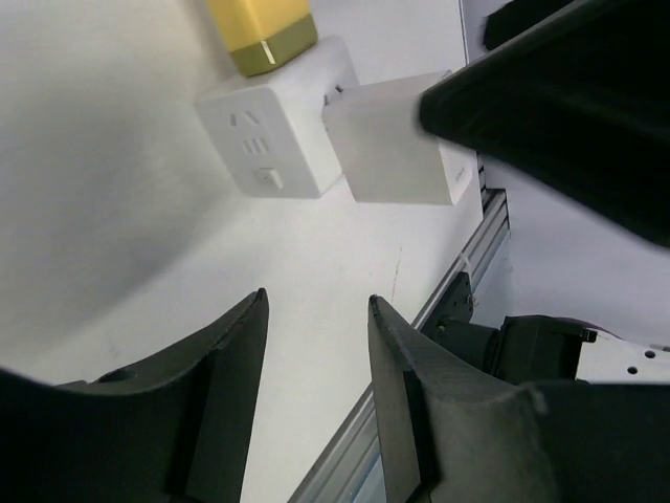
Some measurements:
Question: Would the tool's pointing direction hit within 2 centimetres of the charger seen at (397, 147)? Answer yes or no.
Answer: No

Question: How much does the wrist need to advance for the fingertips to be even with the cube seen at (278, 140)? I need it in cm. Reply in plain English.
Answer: Looking down the gripper's axis, the fingertips are behind the cube seen at (278, 140) by 8.0 centimetres.

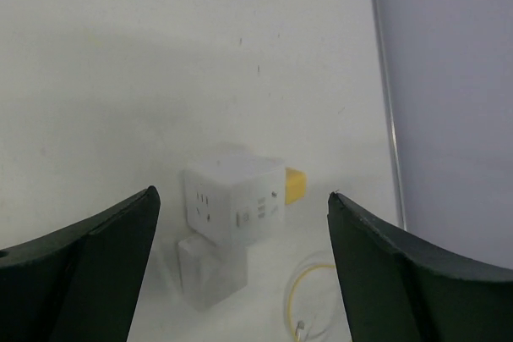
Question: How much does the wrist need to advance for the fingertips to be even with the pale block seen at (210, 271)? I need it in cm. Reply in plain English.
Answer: Looking down the gripper's axis, the fingertips are behind the pale block seen at (210, 271) by 2.0 centimetres.

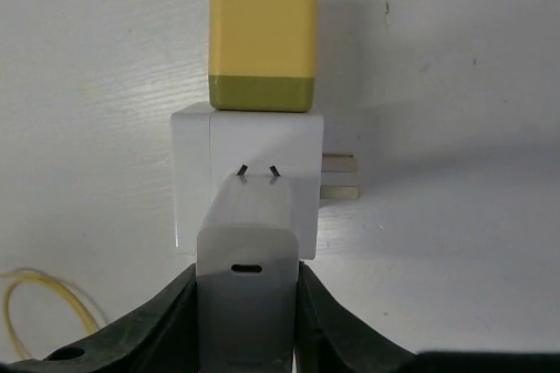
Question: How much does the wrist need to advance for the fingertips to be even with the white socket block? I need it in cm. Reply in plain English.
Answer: Looking down the gripper's axis, the fingertips are behind the white socket block by 3.6 centimetres.

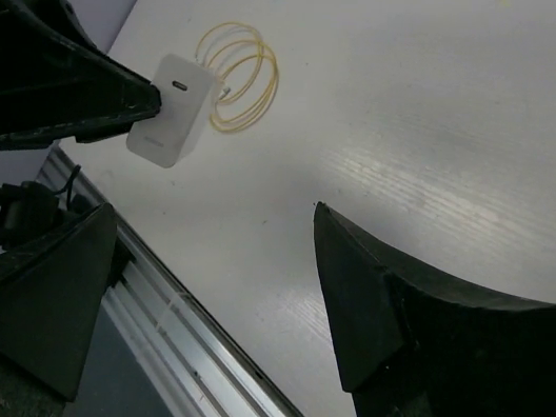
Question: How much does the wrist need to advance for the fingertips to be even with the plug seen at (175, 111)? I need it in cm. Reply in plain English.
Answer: Looking down the gripper's axis, the fingertips are behind the plug seen at (175, 111) by 7.4 centimetres.

